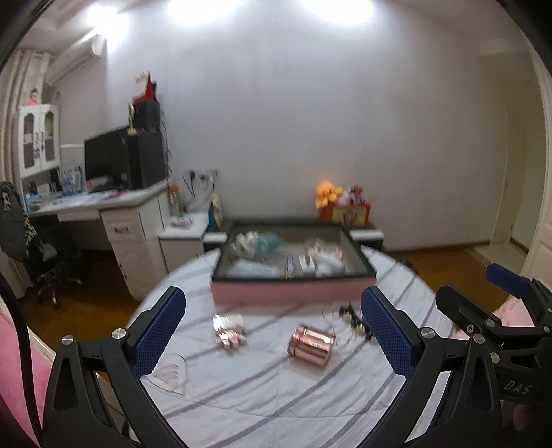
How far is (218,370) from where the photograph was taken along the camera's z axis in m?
0.21

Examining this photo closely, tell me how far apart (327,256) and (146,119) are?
1295 millimetres

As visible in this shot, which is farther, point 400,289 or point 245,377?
point 400,289

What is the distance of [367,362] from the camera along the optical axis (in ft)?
0.71

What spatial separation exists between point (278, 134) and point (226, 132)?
0.35 metres

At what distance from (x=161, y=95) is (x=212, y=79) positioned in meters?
0.40

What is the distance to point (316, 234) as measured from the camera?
528mm

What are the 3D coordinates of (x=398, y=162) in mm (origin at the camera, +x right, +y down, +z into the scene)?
(1013, -520, 1422)

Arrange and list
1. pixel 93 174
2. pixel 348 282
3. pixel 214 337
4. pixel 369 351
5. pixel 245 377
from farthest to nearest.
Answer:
pixel 93 174
pixel 348 282
pixel 214 337
pixel 369 351
pixel 245 377

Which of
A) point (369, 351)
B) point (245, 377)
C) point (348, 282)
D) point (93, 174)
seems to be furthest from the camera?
point (93, 174)

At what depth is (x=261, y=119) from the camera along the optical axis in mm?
1297

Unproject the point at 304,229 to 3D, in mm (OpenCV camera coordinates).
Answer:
(82, 5, 528)

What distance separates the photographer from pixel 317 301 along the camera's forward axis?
0.33 meters

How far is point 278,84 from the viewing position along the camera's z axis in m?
1.20

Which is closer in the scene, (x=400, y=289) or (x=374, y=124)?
(x=400, y=289)

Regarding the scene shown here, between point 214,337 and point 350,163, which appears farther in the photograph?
point 350,163

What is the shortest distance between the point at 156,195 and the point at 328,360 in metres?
1.28

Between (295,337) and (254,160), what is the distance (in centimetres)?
132.2

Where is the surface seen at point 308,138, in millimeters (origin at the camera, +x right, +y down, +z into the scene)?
(258, -609, 1357)

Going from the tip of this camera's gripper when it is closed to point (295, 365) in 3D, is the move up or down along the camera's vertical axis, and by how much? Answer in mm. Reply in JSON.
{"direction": "down", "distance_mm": 141}

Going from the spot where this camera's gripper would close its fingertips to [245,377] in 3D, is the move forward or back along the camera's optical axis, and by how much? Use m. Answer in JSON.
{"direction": "forward", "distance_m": 0.079}

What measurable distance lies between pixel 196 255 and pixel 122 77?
1587mm

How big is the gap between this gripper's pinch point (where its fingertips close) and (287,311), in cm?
21.7

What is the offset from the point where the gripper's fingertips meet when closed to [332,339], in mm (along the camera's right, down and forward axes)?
(74, 102, 95)

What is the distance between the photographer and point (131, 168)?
1061mm

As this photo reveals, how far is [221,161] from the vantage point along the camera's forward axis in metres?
1.40

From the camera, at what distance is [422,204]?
1560mm
